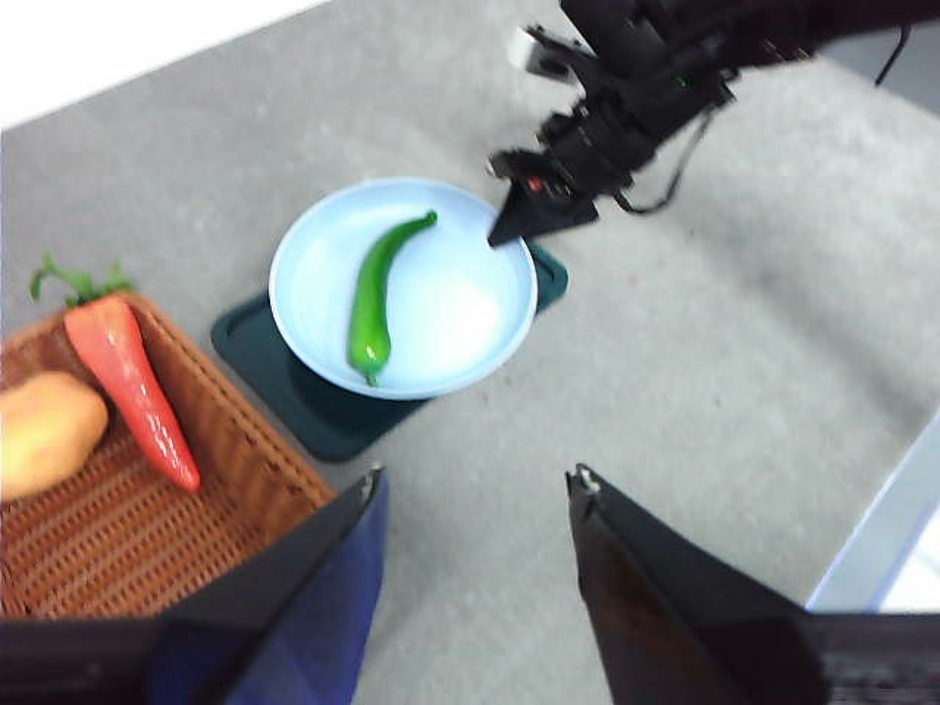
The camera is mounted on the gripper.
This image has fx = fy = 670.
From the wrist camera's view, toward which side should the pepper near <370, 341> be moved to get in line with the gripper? Right.
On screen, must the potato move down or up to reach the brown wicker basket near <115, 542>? Down.
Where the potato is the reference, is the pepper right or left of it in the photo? Right.
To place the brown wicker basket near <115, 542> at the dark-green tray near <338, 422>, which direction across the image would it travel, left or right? Right.
